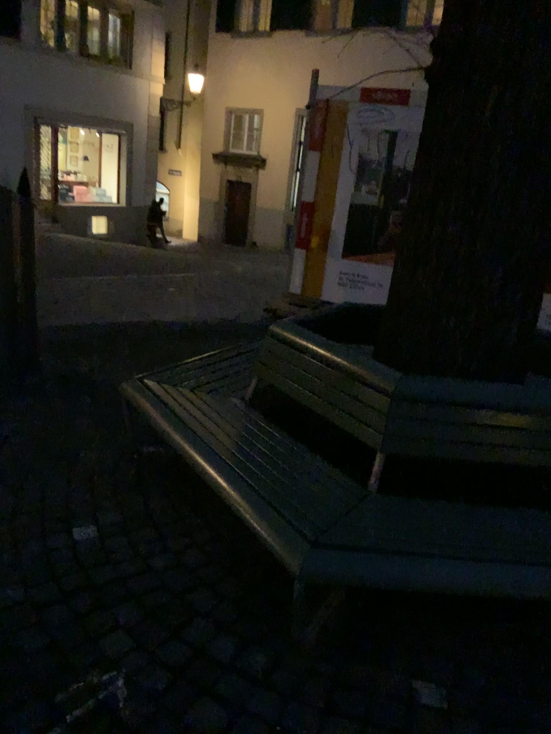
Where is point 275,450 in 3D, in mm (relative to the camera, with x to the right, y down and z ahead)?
(4, 331, 2211)

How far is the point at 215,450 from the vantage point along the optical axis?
2.09 metres

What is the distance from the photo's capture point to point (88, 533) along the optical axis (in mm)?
2215

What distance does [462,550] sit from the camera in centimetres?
169

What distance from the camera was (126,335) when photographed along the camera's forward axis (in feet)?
15.6

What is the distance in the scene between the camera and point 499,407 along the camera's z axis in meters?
2.01

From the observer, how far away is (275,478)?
198cm

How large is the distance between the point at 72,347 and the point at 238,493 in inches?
113

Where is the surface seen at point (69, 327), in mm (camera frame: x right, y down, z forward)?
(-1603, -250, 4754)

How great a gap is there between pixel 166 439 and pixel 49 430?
42.6 inches

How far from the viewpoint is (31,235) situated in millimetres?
3545

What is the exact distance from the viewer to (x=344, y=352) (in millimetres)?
2396

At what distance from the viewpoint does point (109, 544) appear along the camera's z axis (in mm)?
2152

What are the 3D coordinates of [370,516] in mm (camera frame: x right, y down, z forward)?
(289, 474, 1837)
